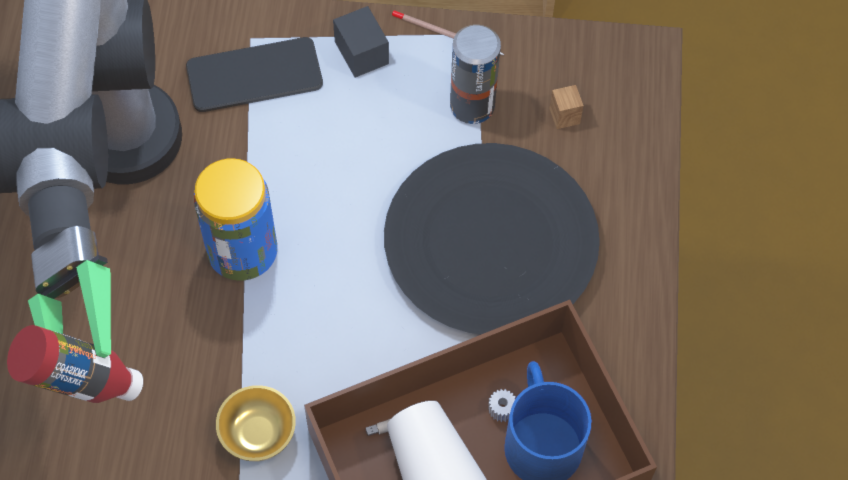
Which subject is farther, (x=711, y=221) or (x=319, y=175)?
(x=711, y=221)

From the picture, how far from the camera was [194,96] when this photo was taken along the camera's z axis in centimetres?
180.9

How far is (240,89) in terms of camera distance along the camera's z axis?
5.952 feet

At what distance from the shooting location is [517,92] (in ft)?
5.998

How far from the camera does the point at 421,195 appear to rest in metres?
1.749

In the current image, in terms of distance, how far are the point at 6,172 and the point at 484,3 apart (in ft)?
5.202

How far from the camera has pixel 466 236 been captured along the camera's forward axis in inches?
68.28

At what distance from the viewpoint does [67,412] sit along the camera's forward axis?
64.58 inches

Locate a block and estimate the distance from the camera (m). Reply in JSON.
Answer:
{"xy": [566, 106], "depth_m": 1.773}

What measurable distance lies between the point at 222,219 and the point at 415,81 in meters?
0.359

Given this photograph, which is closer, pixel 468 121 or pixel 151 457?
pixel 151 457

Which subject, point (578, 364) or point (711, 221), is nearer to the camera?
point (578, 364)

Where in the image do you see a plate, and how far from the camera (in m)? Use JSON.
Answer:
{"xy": [490, 236], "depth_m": 1.735}

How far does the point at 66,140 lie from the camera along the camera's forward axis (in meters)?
1.518

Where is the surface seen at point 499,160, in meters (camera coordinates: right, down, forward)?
(0.087, -0.091, 1.770)

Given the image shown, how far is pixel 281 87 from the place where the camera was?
181.6cm

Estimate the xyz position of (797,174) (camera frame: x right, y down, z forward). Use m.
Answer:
(0.683, -0.120, 2.821)

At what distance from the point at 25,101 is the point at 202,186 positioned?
19.8 centimetres

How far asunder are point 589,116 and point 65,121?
622 millimetres
